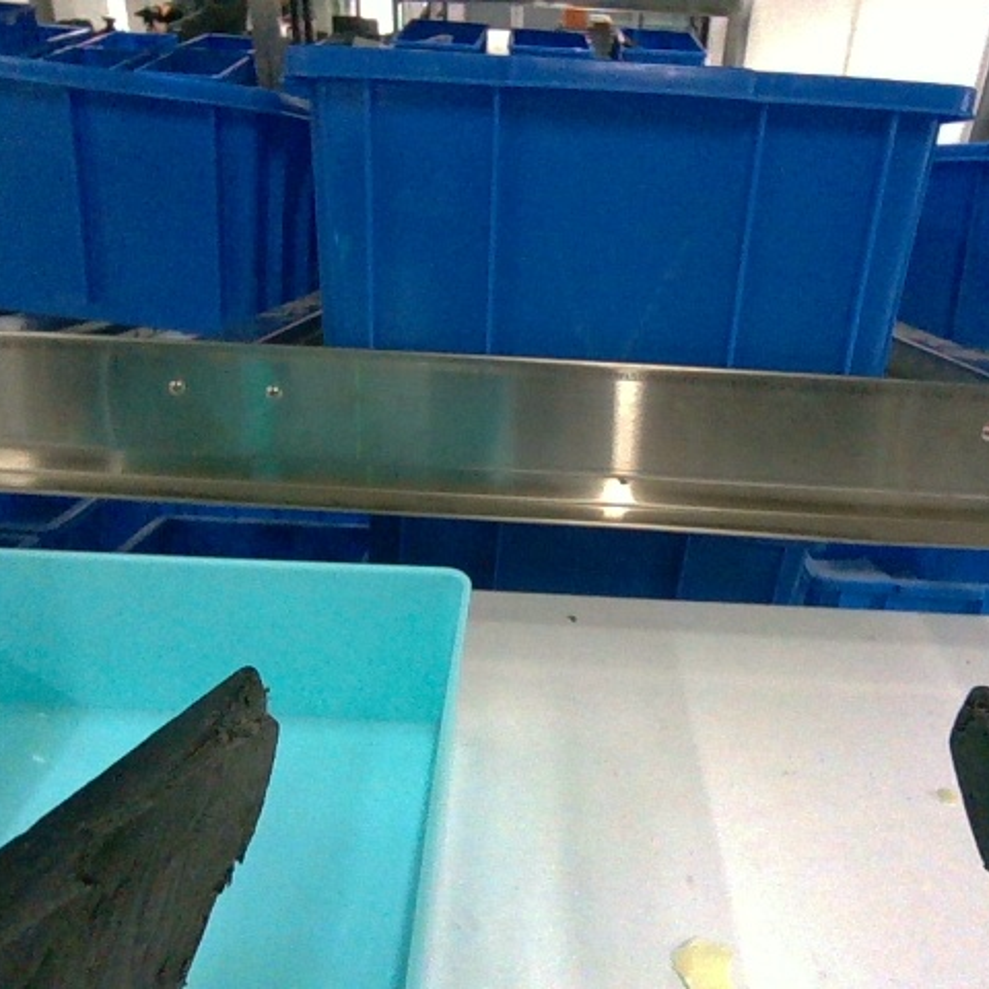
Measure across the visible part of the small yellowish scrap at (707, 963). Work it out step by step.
Actual size ≈ 2.8 cm
Edge pixels: (672, 963), (736, 963)
Size in pixels = 736 - 672 = 64 px
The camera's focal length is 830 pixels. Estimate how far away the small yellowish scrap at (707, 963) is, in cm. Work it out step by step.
Distance = focal length * actual size / size in pixels = 830 * 2.8 / 64 = 36.3 cm
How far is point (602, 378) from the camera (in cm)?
44.3
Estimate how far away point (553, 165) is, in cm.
43.4
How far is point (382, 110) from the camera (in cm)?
42.6
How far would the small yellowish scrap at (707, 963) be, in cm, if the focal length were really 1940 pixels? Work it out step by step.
Distance = focal length * actual size / size in pixels = 1940 * 2.8 / 64 = 84.9 cm
